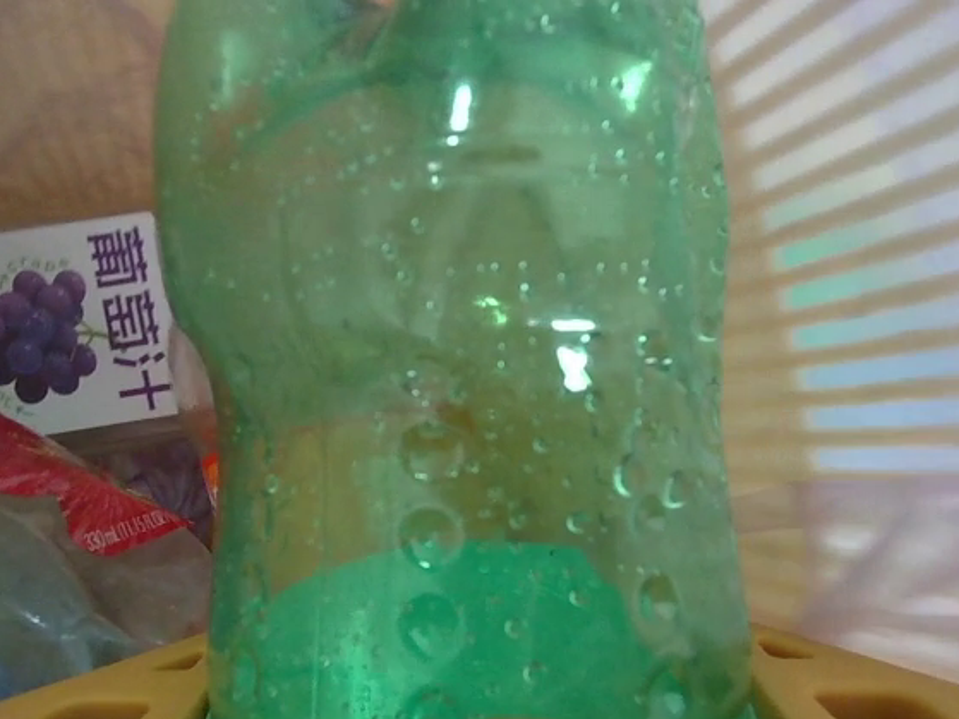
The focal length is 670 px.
How far does the hand have to reach forward to get level with the grape-juice carton near (57,326) (m)? Reply in plain English.
Only counting the approach direction, the grape-juice carton near (57,326) is forward of the fingertip plane by 0.094 metres.
Give me the fingertip distance to the red wrapper near (48,489). Measure in m. Reply in plain English.
The gap from the gripper tips to the red wrapper near (48,489) is around 0.088 metres.
Looking at the image, is the grape-juice carton near (57,326) situated on the gripper's left or right? Reply in plain English.
To bring the tool in line with the grape-juice carton near (57,326), nudge it left.
Tell the distance of the fingers tips to the green bottle near (460,395). Measure in m. Reply in plain English.
The straight-line distance between the gripper tips and the green bottle near (460,395) is 0.047 metres.
Vertical offset of the grape-juice carton near (57,326) w.r.t. gripper axis, end-effector frame. Measure in m. Reply in plain English.
To bring the jaws onto the grape-juice carton near (57,326) vertically in the wrist view, the gripper should travel 0.015 metres up.
